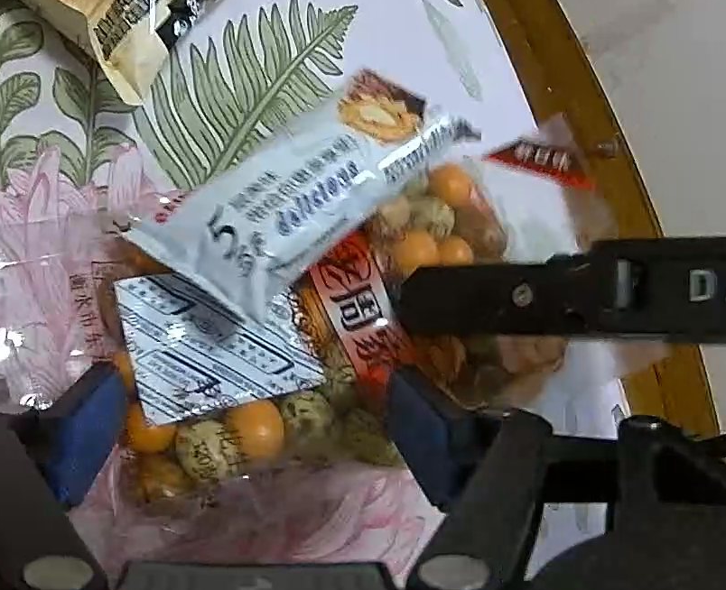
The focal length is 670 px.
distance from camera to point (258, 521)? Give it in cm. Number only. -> 18.2
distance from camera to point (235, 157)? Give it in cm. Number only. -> 21.5
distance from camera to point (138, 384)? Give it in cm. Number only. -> 14.2
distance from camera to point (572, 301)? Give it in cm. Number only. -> 14.3
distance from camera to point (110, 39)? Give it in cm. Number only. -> 17.0
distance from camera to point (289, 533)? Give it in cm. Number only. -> 18.7
